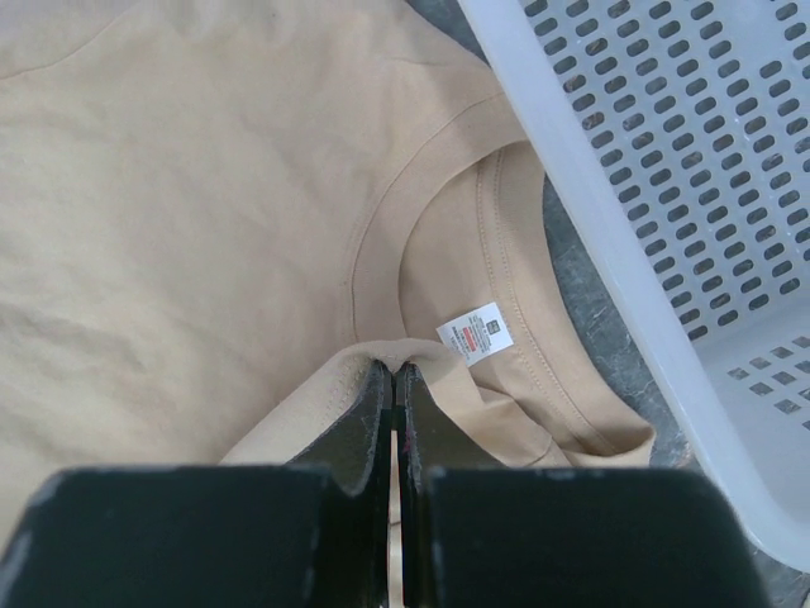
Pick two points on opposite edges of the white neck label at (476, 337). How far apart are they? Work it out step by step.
Physical size ≈ 2.4 cm
Edges: (465, 314), (486, 356)
Size in the image = √((486 - 465)² + (356 - 314)²) = 47 px
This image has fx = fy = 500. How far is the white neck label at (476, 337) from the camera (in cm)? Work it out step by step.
Depth = focal length × physical size / size in the image = 500 × 2.4 / 47 = 25.5 cm
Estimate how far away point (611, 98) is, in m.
0.229
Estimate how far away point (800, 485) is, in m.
0.165
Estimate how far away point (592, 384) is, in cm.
25.1
